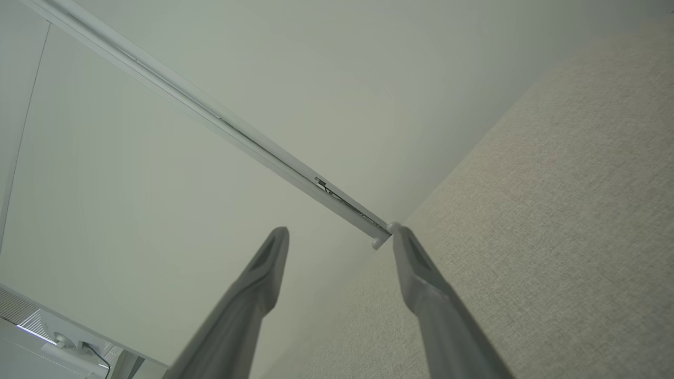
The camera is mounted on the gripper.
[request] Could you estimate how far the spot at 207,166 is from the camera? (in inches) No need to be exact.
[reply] 29 inches.
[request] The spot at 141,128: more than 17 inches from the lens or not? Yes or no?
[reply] Yes.
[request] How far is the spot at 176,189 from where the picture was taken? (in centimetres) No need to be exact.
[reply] 75 centimetres.
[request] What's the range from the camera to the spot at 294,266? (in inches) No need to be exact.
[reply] 34 inches.
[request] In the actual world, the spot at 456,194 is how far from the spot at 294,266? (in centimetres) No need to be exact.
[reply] 62 centimetres.
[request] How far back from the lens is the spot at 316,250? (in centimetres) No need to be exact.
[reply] 84 centimetres.
